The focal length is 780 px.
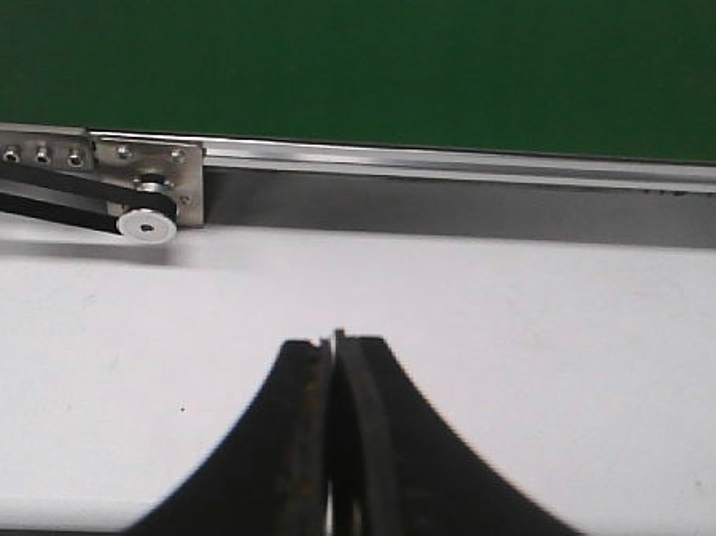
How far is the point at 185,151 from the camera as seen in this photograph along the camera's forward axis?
36.3 cm

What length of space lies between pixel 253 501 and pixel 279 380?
32 millimetres

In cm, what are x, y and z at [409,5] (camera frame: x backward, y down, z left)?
(-42.4, -14.5, -2.9)

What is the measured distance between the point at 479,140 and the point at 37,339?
23.3 centimetres

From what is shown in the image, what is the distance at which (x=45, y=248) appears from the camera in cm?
39.7

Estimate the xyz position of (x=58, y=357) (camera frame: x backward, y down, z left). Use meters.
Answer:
(-0.368, 0.042, 0.141)

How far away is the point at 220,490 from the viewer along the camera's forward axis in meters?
0.078

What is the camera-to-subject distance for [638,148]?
0.387 metres

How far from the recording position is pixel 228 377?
14.69 inches

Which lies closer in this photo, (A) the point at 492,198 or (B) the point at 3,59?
(B) the point at 3,59

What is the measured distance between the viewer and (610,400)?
39.1cm

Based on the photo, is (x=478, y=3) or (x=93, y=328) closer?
(x=93, y=328)

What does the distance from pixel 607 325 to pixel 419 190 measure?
124mm

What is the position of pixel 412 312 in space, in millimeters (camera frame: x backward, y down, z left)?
(-404, 23, -28)

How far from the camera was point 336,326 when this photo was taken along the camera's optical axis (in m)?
0.394

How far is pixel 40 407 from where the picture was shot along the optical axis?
0.354 metres

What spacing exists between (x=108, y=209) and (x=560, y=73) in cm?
24.1

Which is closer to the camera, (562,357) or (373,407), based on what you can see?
(373,407)

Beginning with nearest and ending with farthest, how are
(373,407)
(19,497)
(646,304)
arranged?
(373,407), (19,497), (646,304)

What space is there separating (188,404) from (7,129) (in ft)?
0.492

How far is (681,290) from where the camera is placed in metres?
0.431

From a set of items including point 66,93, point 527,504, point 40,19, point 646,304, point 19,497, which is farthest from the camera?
point 646,304

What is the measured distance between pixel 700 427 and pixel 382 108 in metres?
0.216
